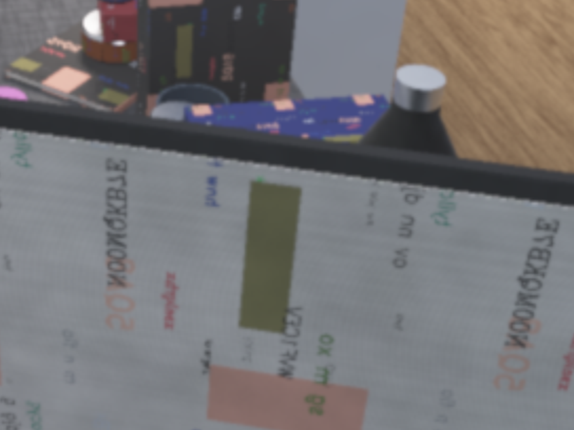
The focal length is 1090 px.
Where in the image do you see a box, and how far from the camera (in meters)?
(216, 15), 1.060 meters

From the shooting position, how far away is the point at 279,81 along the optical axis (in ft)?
3.71

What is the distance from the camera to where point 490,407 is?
421mm

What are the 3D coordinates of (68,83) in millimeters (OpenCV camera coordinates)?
(-247, -148, 1206)

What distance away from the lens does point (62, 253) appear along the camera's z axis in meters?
0.40

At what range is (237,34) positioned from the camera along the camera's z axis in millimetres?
1081

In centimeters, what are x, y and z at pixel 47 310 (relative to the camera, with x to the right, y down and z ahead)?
(-9.3, 3.7, 41.9)

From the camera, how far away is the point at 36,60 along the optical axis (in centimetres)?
124.1

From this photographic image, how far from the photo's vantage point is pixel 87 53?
1.25m

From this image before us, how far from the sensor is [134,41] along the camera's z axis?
4.009ft

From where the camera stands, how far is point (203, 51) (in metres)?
1.08
